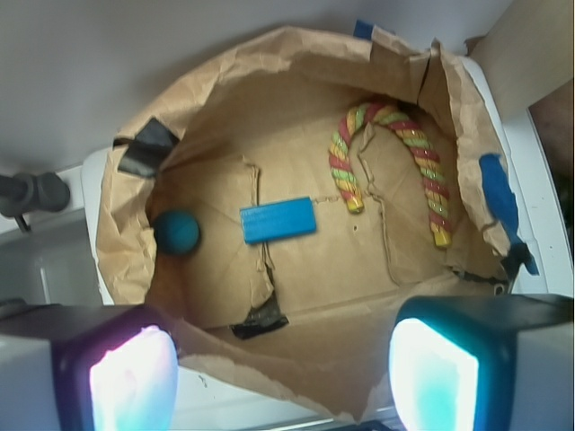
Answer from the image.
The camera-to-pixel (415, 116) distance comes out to 26 centimeters.
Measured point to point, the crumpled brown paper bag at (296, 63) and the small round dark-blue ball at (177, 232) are 16 centimeters apart.
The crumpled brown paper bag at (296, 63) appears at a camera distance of 21 centimeters.
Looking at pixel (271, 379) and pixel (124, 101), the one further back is pixel (124, 101).
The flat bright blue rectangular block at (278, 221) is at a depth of 26 centimeters.
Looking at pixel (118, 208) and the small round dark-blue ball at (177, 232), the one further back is the small round dark-blue ball at (177, 232).
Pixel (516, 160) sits 27 centimeters from the camera.
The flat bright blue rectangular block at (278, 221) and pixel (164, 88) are 14 centimeters apart.
